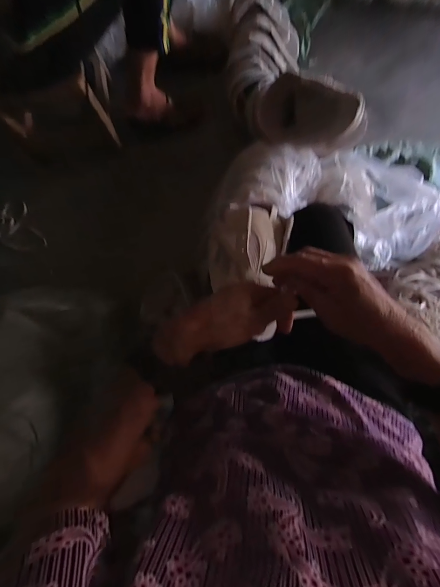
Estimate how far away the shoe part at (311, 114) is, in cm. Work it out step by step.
Endpoints: (255, 114), (367, 114)
Actual size ≈ 22.5 cm
Size in the image = 367 - 255 = 112 px
Focal length ≈ 280 px
Depth = focal length * actual size / size in the image = 280 * 22.5 / 112 = 56.2 cm
